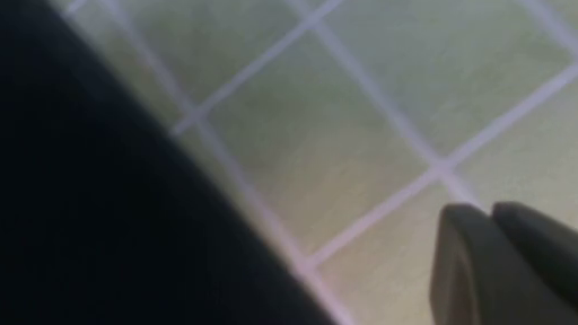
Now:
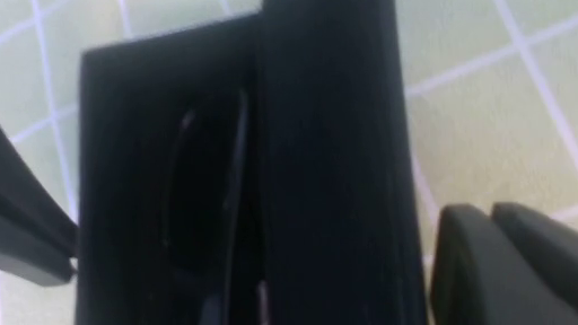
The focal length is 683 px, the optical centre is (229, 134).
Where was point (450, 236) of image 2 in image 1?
on the gripper
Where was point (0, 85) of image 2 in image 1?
out of view
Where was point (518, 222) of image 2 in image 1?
on the gripper
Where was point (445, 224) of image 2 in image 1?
on the gripper
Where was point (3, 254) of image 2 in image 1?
out of view
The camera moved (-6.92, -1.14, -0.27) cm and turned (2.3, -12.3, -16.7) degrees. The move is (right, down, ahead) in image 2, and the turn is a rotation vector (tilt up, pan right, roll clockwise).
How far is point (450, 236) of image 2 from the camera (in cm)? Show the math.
Match in image 1: it moves with the camera, so can't triangulate
Depth by eye: about 10.6 cm
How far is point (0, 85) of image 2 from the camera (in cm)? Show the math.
Match in image 1: out of view, so can't triangulate
Depth by eye: about 28.1 cm
